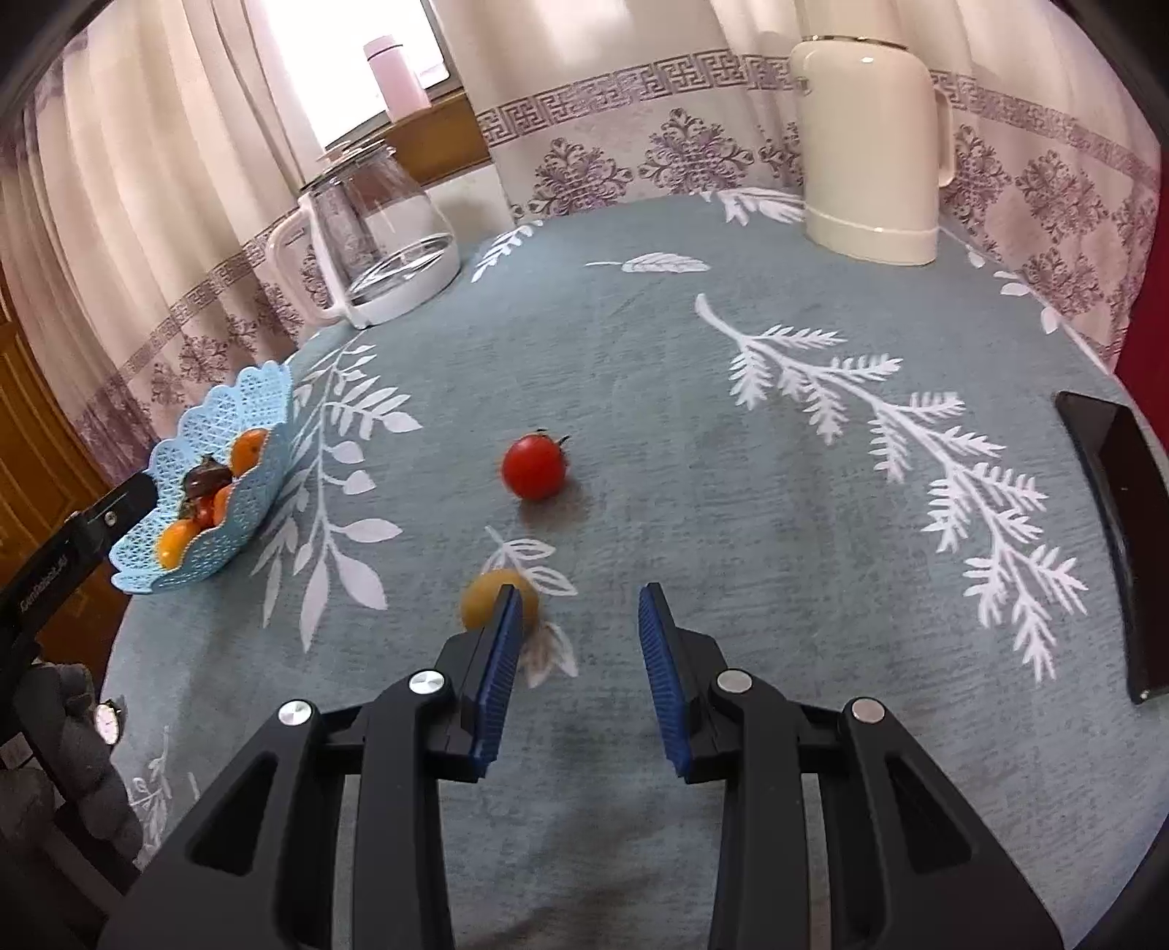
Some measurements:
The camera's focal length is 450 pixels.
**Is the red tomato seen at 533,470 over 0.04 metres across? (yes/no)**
no

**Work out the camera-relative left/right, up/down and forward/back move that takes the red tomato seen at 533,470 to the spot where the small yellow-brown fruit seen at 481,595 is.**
left: 0.014 metres, then down: 0.043 metres, then back: 0.038 metres

